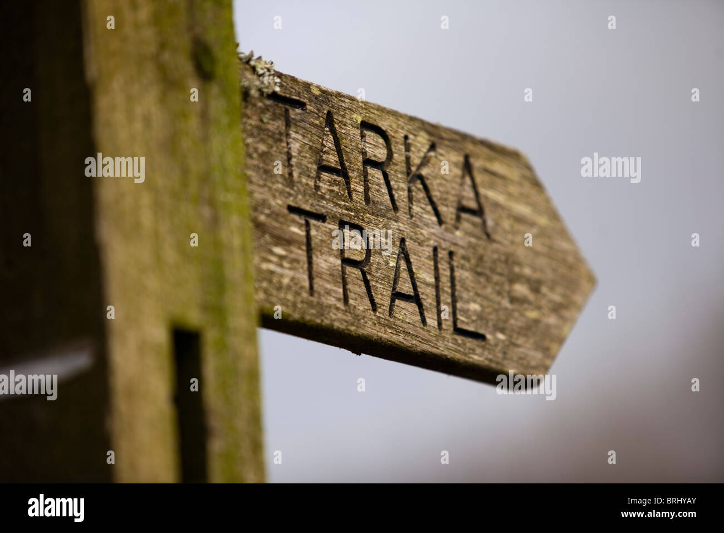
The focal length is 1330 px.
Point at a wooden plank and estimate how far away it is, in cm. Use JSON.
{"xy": [429, 224], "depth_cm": 85.9}
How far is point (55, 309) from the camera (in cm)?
60.2
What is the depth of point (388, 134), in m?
0.853
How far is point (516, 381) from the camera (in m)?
0.906
